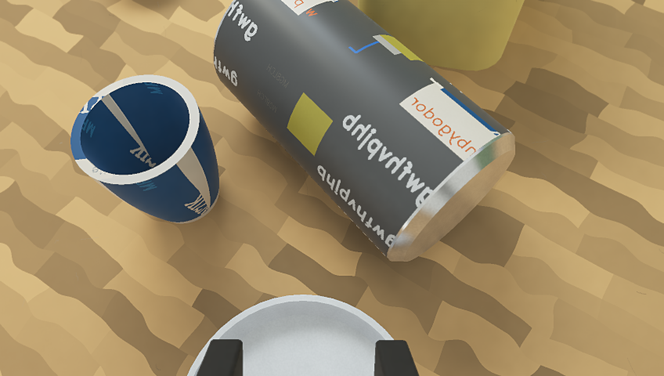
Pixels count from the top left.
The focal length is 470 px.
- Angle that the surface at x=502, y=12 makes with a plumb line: 0°
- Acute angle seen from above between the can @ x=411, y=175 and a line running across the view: 50°
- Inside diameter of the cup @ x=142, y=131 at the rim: 4.0 centimeters
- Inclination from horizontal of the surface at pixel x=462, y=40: 90°
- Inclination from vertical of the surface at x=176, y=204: 7°
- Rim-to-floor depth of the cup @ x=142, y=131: 5.1 centimeters
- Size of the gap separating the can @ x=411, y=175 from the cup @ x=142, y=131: 2.0 centimeters
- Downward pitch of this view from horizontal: 64°
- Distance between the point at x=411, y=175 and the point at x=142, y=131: 12.0 centimeters
